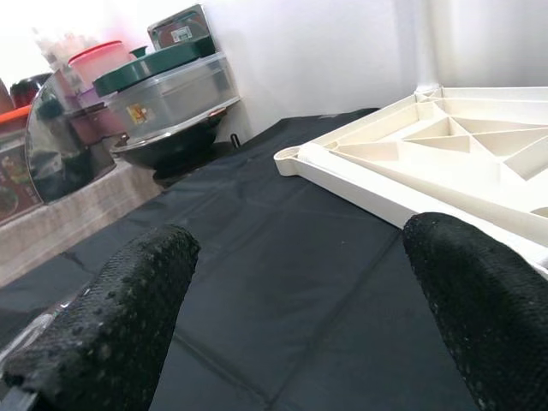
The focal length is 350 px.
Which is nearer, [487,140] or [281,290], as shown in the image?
[281,290]

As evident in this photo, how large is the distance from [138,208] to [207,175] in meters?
0.161

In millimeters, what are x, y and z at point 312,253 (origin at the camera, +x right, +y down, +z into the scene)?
(39, 57, 390)

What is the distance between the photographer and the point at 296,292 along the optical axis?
1.114 feet

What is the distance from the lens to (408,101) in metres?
0.686

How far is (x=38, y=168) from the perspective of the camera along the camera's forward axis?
0.988 meters

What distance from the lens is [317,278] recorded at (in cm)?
34.8

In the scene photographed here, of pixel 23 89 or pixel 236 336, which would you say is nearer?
pixel 236 336

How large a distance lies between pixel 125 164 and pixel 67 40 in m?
0.528

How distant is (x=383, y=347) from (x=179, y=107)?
2.764 ft

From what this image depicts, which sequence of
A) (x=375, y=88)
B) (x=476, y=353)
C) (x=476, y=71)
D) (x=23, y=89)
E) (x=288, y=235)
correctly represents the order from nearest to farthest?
1. (x=476, y=353)
2. (x=288, y=235)
3. (x=476, y=71)
4. (x=375, y=88)
5. (x=23, y=89)

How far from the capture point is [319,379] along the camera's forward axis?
0.249 metres

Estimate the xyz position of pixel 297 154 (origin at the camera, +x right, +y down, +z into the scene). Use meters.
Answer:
(0.036, -0.083, 0.607)

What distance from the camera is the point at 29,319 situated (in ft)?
1.463

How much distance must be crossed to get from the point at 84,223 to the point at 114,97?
15.43 inches

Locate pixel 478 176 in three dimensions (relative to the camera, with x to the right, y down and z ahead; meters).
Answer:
(0.239, -0.030, 0.411)

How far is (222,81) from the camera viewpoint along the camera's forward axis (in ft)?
3.398

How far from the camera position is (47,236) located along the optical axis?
985mm

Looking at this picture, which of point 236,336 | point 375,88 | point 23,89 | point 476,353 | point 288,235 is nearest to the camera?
point 476,353

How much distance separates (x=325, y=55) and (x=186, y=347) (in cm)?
75.2

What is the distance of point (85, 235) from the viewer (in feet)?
3.439

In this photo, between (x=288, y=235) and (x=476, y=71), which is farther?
(x=476, y=71)

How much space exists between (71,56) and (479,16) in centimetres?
129.4
